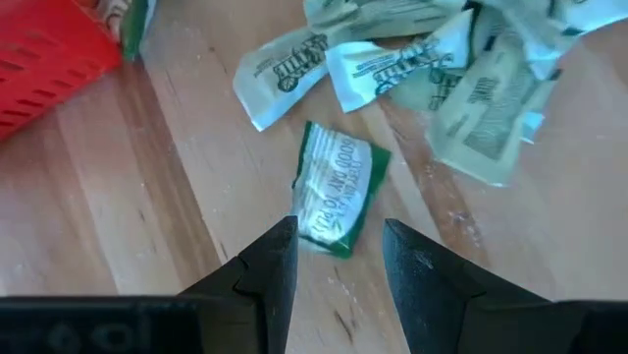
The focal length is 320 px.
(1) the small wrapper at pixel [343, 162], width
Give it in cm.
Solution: Around 3.2 cm.
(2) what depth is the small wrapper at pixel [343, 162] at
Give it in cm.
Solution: Around 13.3 cm.
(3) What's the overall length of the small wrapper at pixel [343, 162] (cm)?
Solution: Around 4.7 cm.
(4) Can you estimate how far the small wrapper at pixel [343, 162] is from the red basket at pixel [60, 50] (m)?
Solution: Around 0.112 m.
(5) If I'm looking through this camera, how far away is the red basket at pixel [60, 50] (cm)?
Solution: Around 11.2 cm.
